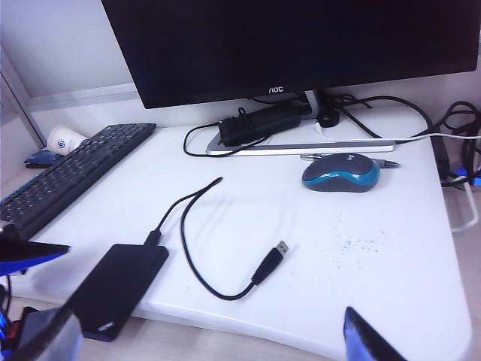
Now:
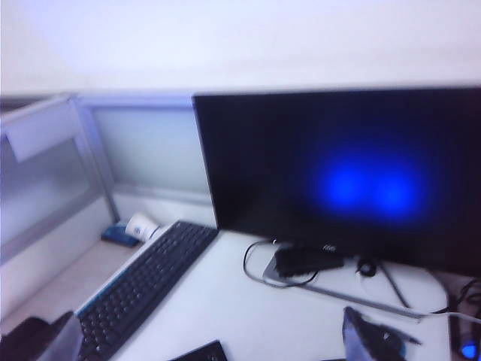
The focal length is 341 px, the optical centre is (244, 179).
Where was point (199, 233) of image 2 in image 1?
[131, 129]
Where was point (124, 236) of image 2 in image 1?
[50, 156]
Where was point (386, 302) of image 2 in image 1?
[353, 140]
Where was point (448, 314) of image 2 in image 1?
[430, 135]
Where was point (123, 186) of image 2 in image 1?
[39, 99]
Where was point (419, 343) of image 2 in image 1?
[397, 166]
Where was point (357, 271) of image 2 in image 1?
[316, 122]
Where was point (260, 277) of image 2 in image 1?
[203, 152]
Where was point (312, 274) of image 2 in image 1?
[263, 137]
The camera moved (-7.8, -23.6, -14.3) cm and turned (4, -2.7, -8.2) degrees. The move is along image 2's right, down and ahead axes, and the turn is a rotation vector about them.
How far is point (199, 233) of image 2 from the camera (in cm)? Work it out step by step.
In image 1: (131, 129)
Lens distortion: small
With the camera's turn undone = (131, 129) rotated by (-4, 2.7, 8.2) degrees = (156, 139)
Shift in y = 139 − 233 = -94 px
Pixels from centre = 139 − 179 = -40 px
Depth = (focal length × move down − pixels from centre × move ahead) ÷ shift = (341 × (-23.6) − (-40) × (-14.3)) ÷ (-94) = (-8047.6 − 572) ÷ (-94) = -8619.6 ÷ (-94) = 91.7 cm
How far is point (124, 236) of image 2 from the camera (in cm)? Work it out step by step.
In image 1: (50, 156)
Lens distortion: small
With the camera's turn undone = (50, 156) rotated by (-4, 2.7, 8.2) degrees = (75, 155)
Shift in y = 155 − 236 = -81 px
Pixels from centre = 155 − 179 = -24 px
Depth = (focal length × move down − pixels from centre × move ahead) ÷ shift = (341 × (-23.6) − (-24) × (-14.3)) ÷ (-81) = (-8047.6 − 343.2) ÷ (-81) = -8390.8 ÷ (-81) = 103.6 cm
